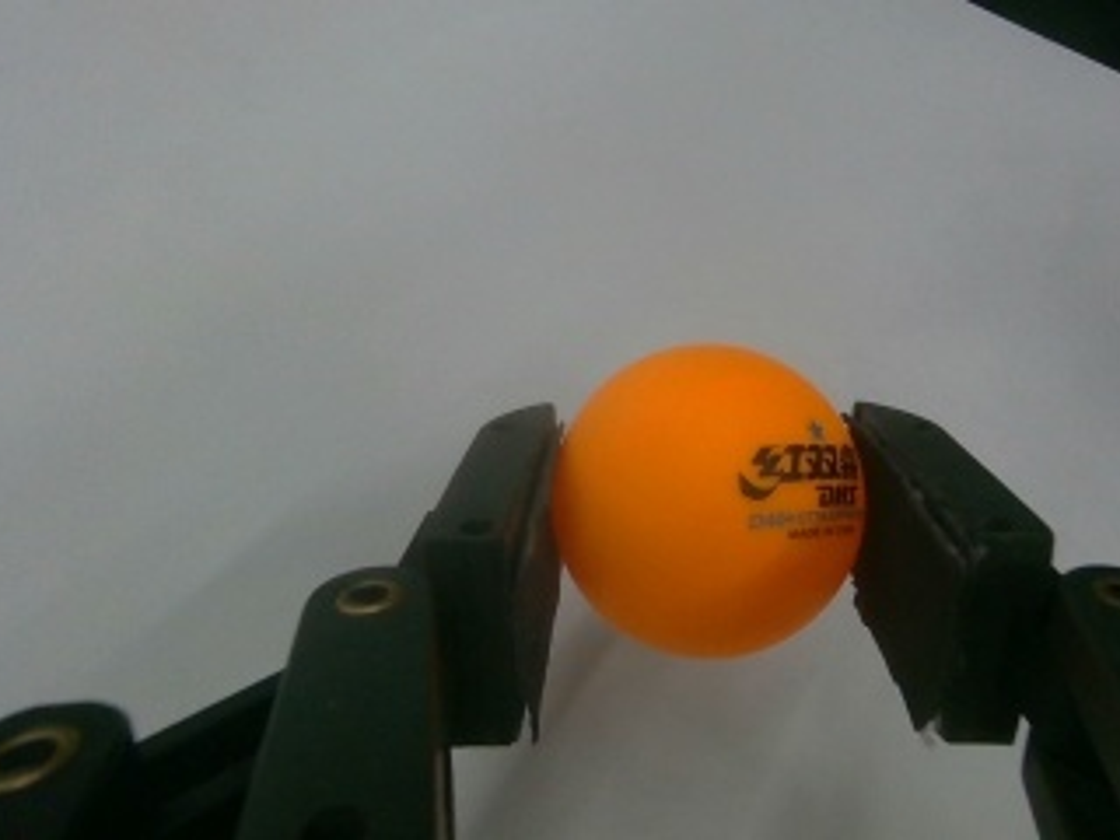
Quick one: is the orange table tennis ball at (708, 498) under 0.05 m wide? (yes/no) Yes
